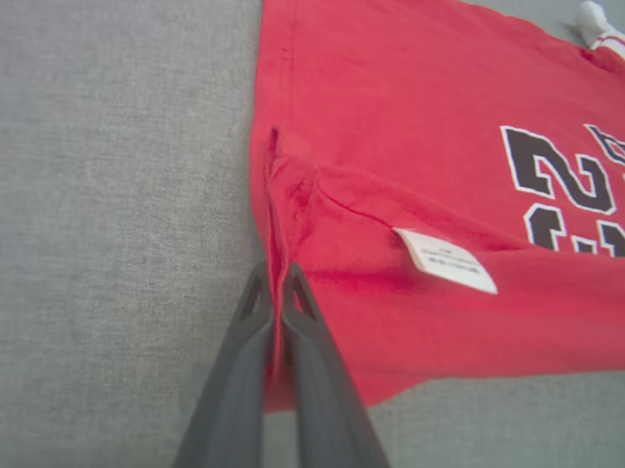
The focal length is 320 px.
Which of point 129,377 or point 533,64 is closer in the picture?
point 129,377

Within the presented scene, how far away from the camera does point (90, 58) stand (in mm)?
131

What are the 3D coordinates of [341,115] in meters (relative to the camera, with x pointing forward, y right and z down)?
(0.160, 0.014, -0.058)

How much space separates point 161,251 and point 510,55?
0.256m

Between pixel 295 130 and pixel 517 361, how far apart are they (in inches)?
5.57

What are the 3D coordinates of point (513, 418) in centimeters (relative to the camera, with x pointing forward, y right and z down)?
(14.2, 9.0, 8.3)

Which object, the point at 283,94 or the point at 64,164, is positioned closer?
the point at 64,164

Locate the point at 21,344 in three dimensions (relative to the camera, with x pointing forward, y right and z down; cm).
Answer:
(8.9, -9.2, 3.5)

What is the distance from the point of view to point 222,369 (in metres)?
0.064

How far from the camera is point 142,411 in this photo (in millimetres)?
94

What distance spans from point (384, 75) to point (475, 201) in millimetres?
84

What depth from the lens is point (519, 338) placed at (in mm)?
143

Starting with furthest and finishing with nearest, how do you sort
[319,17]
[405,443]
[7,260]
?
[319,17], [405,443], [7,260]

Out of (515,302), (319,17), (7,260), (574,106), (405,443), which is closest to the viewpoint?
(7,260)

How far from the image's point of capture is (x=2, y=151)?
0.347 ft

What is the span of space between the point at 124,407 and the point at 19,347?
0.126 ft

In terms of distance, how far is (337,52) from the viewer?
17.7 centimetres

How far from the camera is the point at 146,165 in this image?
4.78 inches

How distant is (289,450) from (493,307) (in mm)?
106

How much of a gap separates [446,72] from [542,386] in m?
0.178

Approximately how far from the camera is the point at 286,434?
10.6 cm

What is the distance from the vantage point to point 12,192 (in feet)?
0.336
